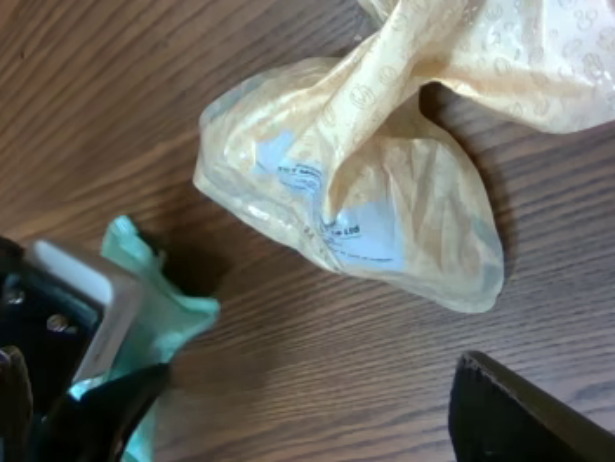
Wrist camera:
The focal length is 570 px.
Is the cream plastic packet at 556,0 at a distance of less than 10 centimetres from the tips of the gripper fingers? True or false?
false
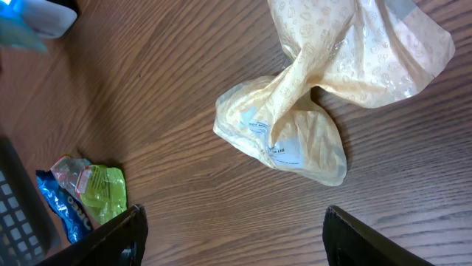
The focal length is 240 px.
Is the cream plastic packet at 369,50 at a distance of less than 30 centimetres from the tips of the gripper fingers? True or false?
true
